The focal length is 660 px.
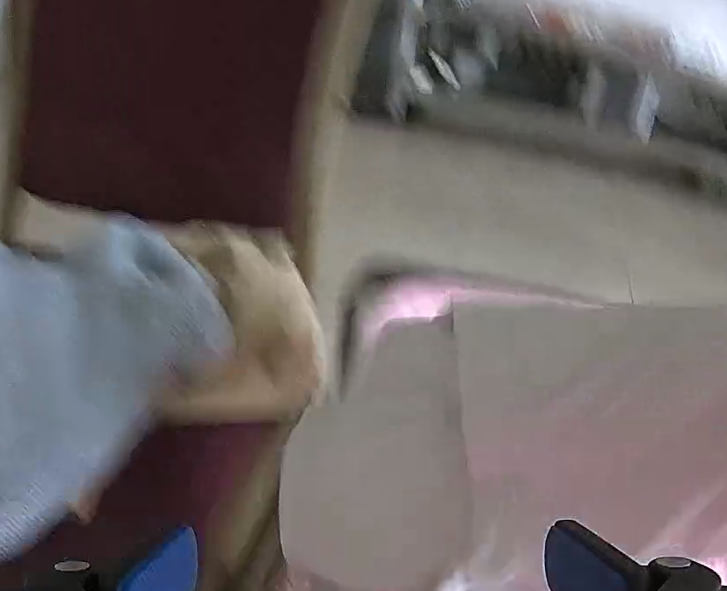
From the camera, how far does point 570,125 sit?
2200 millimetres

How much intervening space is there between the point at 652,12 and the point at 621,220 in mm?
863

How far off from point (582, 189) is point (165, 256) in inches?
76.08

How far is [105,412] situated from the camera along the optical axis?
336 millimetres

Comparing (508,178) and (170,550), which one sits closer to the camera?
(170,550)

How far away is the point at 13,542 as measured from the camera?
29.3cm

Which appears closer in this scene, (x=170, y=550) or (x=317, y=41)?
(x=170, y=550)

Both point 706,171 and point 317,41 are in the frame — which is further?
point 706,171

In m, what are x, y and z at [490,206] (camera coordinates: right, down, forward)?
(0.370, -0.265, 1.883)

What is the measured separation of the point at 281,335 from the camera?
0.455m

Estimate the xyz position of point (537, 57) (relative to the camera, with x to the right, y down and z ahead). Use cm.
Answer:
(62.0, -87.8, 221.4)

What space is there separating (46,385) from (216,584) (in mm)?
156

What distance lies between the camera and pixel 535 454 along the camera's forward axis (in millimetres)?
175

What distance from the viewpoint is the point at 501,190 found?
199.5 centimetres

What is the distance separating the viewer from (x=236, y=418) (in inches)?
17.33

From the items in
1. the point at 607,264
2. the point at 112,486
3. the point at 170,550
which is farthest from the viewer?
the point at 607,264

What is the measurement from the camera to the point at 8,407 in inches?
12.20

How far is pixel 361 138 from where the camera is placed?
2256 millimetres

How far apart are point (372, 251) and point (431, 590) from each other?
4.598 ft

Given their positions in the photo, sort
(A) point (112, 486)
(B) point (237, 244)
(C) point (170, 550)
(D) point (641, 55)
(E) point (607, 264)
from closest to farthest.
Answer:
(C) point (170, 550) → (A) point (112, 486) → (B) point (237, 244) → (E) point (607, 264) → (D) point (641, 55)

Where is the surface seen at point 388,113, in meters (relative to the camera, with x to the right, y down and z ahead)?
(0.088, -0.680, 2.367)

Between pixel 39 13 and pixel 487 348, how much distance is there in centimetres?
59.8

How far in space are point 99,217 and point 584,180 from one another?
193.2cm
